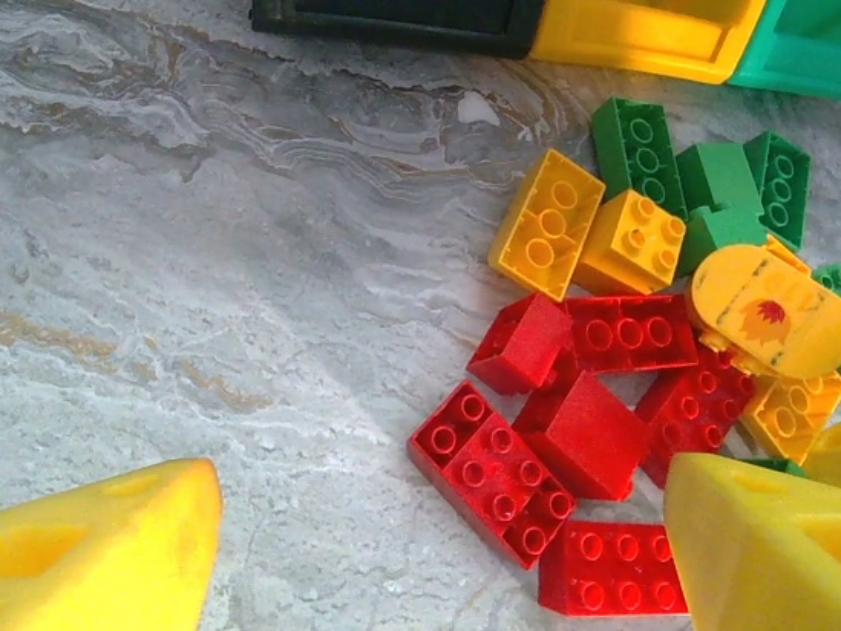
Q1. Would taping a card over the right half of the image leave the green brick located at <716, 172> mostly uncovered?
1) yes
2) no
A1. 2

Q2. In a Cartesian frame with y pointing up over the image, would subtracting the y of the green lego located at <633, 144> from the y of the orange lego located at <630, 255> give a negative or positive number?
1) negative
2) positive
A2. 1

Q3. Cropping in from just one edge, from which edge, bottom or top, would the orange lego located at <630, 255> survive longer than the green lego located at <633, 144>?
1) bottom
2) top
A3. 2

